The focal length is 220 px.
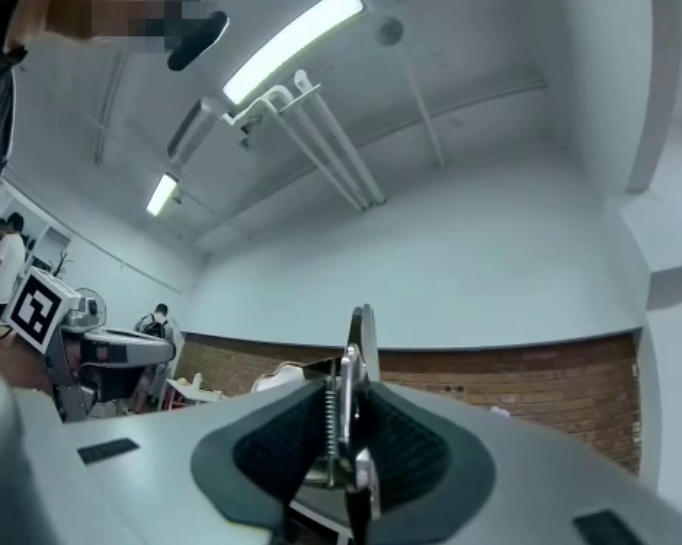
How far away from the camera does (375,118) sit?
1.806 meters

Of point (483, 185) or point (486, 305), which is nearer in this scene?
point (486, 305)

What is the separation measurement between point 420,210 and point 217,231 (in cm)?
339.8

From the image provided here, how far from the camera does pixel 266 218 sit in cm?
305.2

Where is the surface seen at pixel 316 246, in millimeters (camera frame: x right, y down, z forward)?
(-263, -278, 2311)

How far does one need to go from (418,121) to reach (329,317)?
1.836 metres

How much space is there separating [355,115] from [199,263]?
4.122 m

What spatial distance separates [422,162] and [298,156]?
4.200 feet

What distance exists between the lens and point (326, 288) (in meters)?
1.929

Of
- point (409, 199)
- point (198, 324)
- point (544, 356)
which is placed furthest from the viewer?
point (198, 324)

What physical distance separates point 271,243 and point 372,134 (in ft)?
6.168

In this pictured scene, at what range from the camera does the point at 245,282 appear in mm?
2837

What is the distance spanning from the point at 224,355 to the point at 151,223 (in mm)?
3091

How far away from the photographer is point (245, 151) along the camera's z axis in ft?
5.769

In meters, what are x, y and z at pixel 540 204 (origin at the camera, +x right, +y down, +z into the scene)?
(1.389, -0.484, 1.179)

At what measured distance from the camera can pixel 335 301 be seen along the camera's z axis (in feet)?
5.914

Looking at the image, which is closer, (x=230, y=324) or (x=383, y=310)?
(x=383, y=310)

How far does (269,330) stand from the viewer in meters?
2.092

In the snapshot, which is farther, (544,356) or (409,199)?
(409,199)

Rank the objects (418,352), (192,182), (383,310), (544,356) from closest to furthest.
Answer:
(544,356), (418,352), (383,310), (192,182)

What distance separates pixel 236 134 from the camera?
5.300 ft

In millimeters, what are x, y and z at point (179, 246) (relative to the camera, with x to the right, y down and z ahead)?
(-3274, -537, 3883)

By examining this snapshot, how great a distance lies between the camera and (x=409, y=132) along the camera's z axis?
67.56 inches
